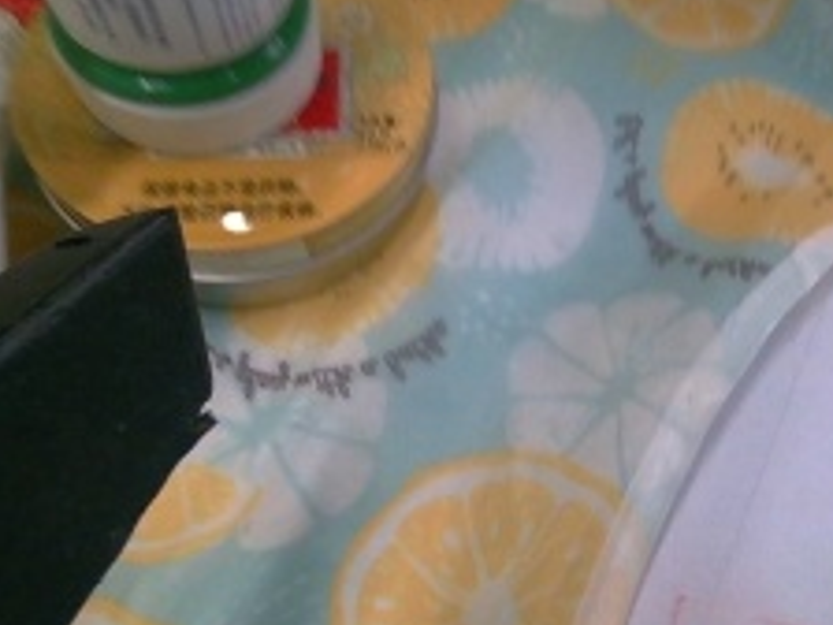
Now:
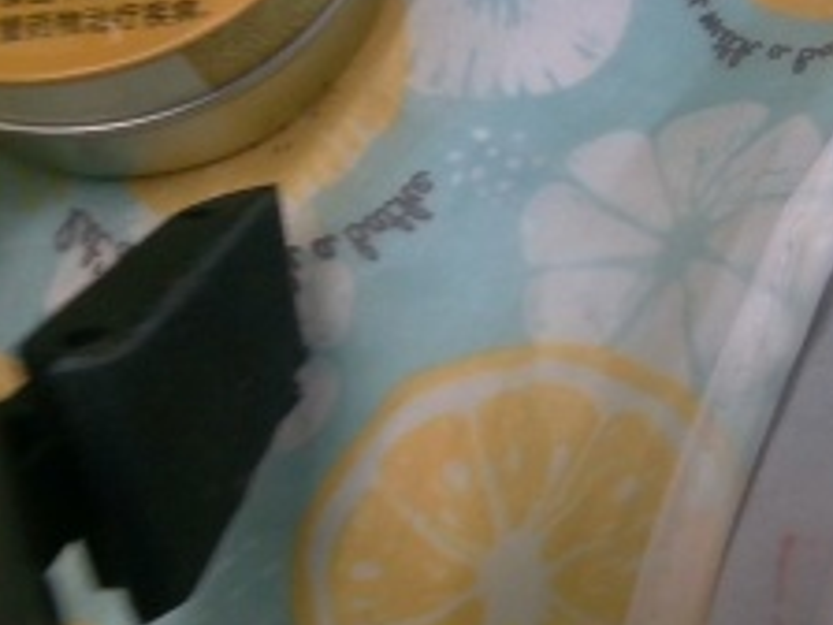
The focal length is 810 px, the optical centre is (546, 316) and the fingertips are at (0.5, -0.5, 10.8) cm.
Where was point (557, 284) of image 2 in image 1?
[531, 409]
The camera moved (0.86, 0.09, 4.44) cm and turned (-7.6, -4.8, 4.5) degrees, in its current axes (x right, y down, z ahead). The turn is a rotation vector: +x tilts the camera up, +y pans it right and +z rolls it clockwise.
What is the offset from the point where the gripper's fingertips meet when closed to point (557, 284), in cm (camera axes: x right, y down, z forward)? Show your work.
Same point in image 1: (531, 409)
Lens distortion: small
Without the rotation = (531, 409) rotated by (7.6, 4.8, -4.5) degrees = (602, 300)
Disparity in x = 602 - 557 = 45 px
Pixels from centre = 602 - 546 = 56 px
Depth = (focal length * move right - pixels from centre * move ahead) / disparity = (810 * 0.86 - 56 * 4.44) / 45 = (696.6 - 248.64) / 45 = 447.96 / 45 = 10.0 cm
Right of the camera = (x - centre x) * depth / focal length = (557 - 546) * 10.0 / 810 = 0.1 cm
Down from the camera = (y - centre y) * depth / focal length = (284 - 316) * 10.0 / 810 = -0.4 cm
Offset = (right, down, depth) - fingertips = (0.1, -0.4, 10.0) - (0.5, -0.5, 10.8) = (-0.4, 0.1, -0.8) cm
Is that point where the fingertips would close? yes
